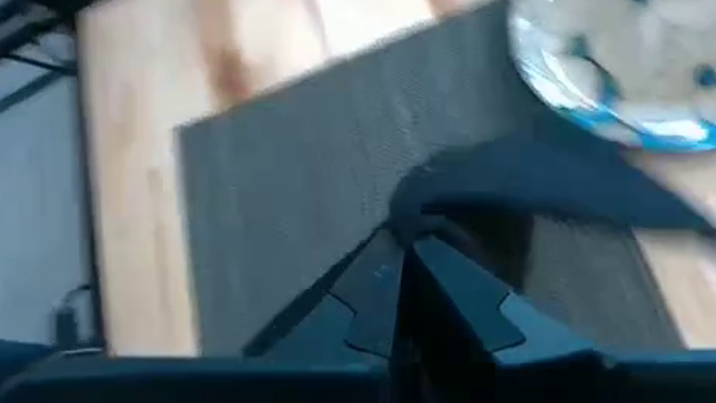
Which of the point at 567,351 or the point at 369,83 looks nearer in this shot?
the point at 567,351

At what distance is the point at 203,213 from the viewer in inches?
18.52

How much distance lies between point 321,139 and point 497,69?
0.520 ft

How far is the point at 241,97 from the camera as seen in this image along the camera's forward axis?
19.04 inches

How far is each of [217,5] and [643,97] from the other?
1.364 ft

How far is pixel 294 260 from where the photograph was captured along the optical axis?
1.394ft

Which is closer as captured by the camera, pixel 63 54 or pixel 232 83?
pixel 232 83

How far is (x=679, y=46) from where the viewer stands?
0.340 metres

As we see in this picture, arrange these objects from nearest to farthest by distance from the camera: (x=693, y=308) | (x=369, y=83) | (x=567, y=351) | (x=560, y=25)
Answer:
1. (x=567, y=351)
2. (x=693, y=308)
3. (x=560, y=25)
4. (x=369, y=83)

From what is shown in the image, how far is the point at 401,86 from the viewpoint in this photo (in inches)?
16.63

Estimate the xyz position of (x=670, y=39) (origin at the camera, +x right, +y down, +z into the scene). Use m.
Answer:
(0.223, -0.115, 0.343)

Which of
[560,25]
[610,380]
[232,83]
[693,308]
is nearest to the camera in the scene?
[610,380]

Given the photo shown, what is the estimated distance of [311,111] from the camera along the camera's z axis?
1.478ft

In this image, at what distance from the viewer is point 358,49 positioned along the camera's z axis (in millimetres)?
446

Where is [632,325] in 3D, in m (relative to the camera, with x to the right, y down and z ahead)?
(0.178, 0.080, 0.325)

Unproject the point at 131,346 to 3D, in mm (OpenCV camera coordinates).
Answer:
(-206, 131, 467)

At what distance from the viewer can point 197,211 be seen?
47.3 centimetres

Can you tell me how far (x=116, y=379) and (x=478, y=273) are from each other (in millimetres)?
59

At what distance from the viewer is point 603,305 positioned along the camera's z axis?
1.095 feet

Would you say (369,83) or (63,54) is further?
(63,54)

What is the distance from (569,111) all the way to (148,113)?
41.1cm

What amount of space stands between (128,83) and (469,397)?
1.869ft

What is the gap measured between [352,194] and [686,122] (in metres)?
0.246
